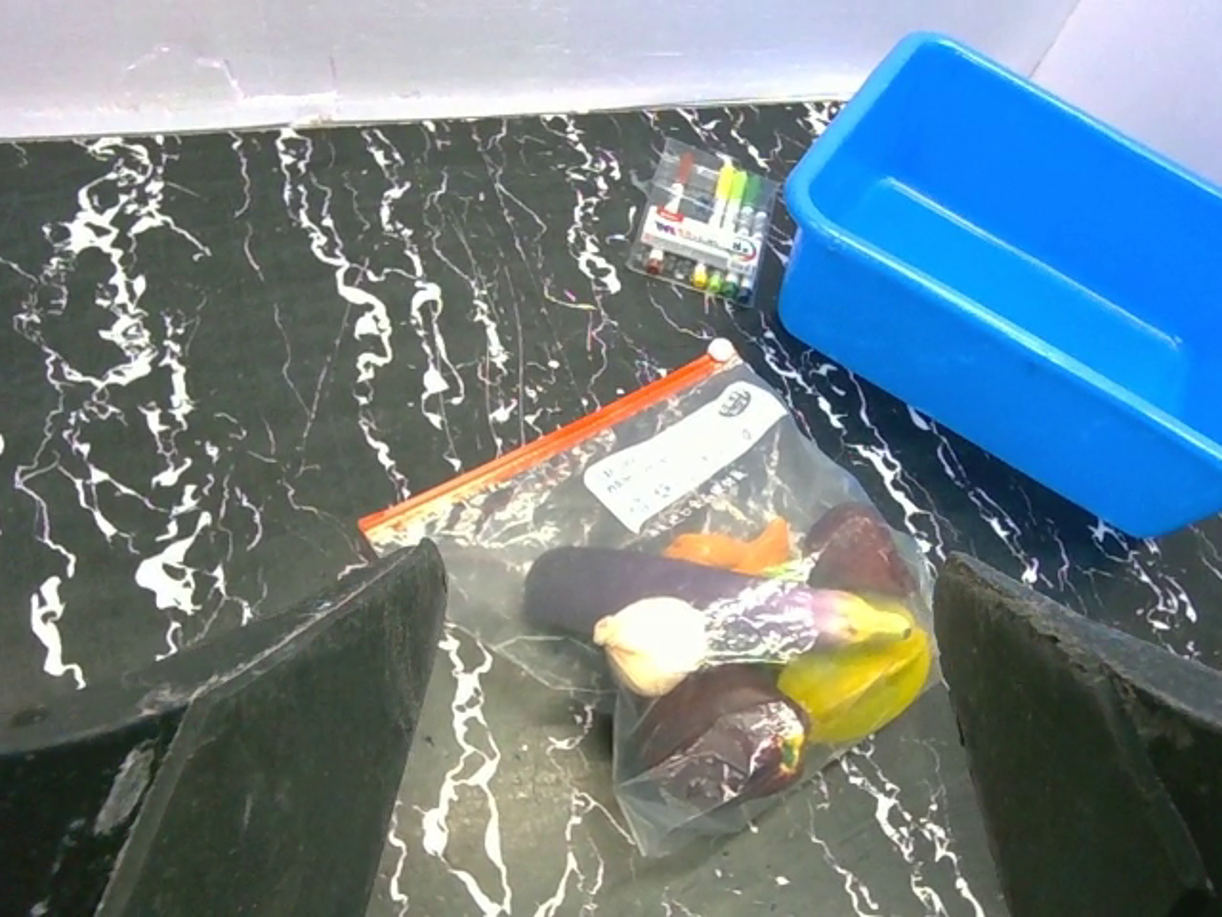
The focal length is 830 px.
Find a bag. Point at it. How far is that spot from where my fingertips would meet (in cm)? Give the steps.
Where the fingertips would meet: pixel (684, 571), depth ≈ 14.9 cm
Bag: pixel (690, 577), depth ≈ 41.7 cm
Forward = object depth - fingertip depth = 41.7 - 14.9 = 26.8 cm
Right of the fingertips ≈ -0.1 cm
Down from the fingertips ≈ 3.7 cm
Total distance = √(forward² + right² + down²) = √(26.8² + (-0.1)² + 3.7²) = 27.1 cm
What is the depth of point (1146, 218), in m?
0.693
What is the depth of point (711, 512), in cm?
48.3
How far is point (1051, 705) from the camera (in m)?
0.099
